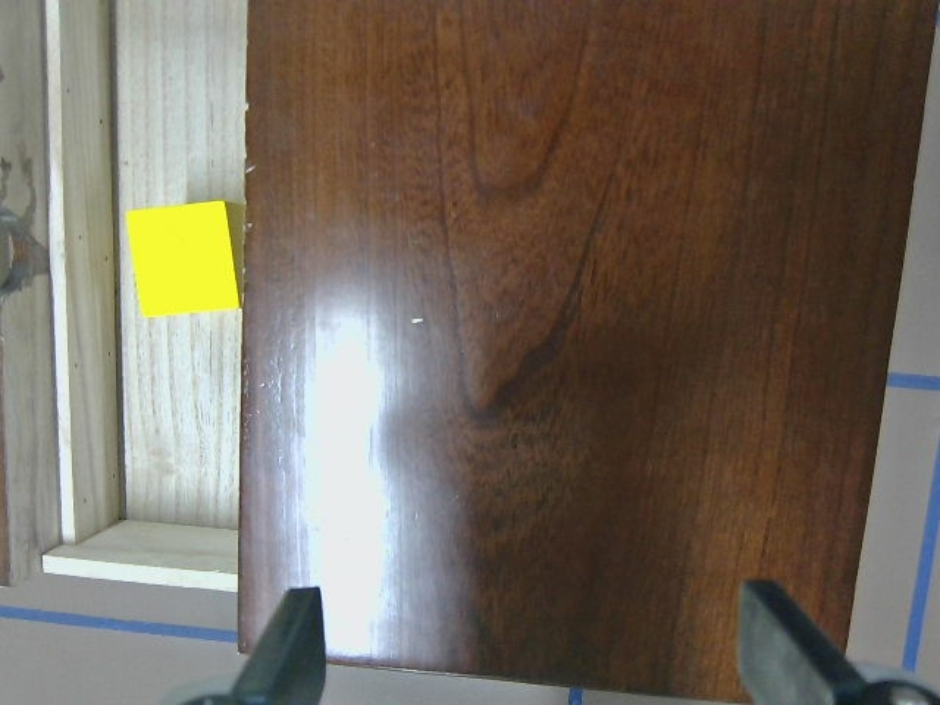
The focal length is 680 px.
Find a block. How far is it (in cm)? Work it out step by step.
Position in the image: (184, 257)
Endpoints: (184, 204), (194, 314)
Span in the image = sqrt((194 - 184)**2 + (314 - 204)**2) = 110 px
True span ~ 5.1 cm
Depth = focal length * true span / span in the image = 680 * 5.1 / 110 = 31.5 cm
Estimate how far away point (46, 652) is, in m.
0.546
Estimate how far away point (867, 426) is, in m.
0.269
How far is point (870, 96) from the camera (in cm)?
25.4
